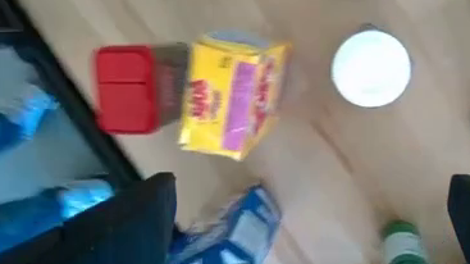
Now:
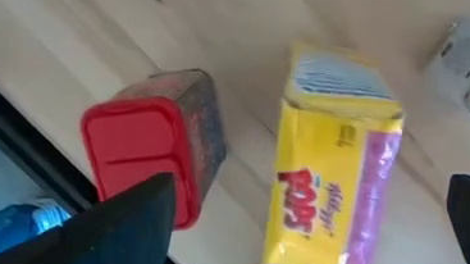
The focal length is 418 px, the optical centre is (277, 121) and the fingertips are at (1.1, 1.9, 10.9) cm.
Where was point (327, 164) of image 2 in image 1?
[214, 78]
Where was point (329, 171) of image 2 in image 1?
[215, 82]
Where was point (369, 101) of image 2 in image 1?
[244, 46]
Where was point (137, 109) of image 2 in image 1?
[127, 51]
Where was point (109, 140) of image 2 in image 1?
[106, 68]
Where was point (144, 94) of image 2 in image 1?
[135, 45]
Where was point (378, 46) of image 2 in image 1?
[305, 40]
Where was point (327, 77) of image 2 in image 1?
[229, 34]
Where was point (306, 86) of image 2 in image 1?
[212, 36]
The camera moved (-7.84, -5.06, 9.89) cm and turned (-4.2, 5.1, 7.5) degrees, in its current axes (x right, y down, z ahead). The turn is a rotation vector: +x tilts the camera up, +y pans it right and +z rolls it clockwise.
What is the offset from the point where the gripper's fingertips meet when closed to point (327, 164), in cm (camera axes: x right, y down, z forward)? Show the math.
Match in image 1: (214, 78)
Lens distortion: small
With the camera's turn undone = (214, 78) rotated by (4.2, -5.1, -7.5) degrees = (167, 57)
Disparity in x = 167 − 327 = -160 px
Pixels from centre = 167 − 277 = -110 px
Depth = (focal length × move right − pixels from centre × move ahead) / disparity = (418 × (-7.84) − (-110) × 9.89) / (-160) = (-3277.12 − (-1087.9)) / (-160) = -2189.22 / (-160) = 13.7 cm
Right of the camera = (x − centre x) × depth / focal length = (327 − 277) × 13.7 / 418 = 1.6 cm
Down from the camera = (y − centre y) × depth / focal length = (164 − 121) × 13.7 / 418 = 1.4 cm
From the fingertips = (right, down, depth) − fingertips = (1.6, 1.4, 13.7) − (1.1, 1.9, 10.9) = (0.5, -0.5, 2.8) cm
If I closed now, would that point be between the fingertips? no
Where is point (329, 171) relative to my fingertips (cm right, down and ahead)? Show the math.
Match in image 1: (215, 82)
Lens distortion: small
With the camera's turn undone = (215, 82) rotated by (4.2, -5.1, -7.5) degrees = (169, 61)
Disparity in x = 169 − 329 = -160 px
Pixels from centre = 169 − 277 = -108 px
Depth = (focal length × move right − pixels from centre × move ahead) / disparity = (418 × (-7.84) − (-108) × 9.89) / (-160) = (-3277.12 − (-1068.12)) / (-160) = -2209 / (-160) = 13.8 cm
Right of the camera = (x − centre x) × depth / focal length = (329 − 277) × 13.8 / 418 = 1.7 cm
Down from the camera = (y − centre y) × depth / focal length = (171 − 121) × 13.8 / 418 = 1.7 cm
From the fingertips = (right, down, depth) − fingertips = (1.7, 1.7, 13.8) − (1.1, 1.9, 10.9) = (0.6, -0.2, 2.9) cm
If I closed now, would that point be between the fingertips? no
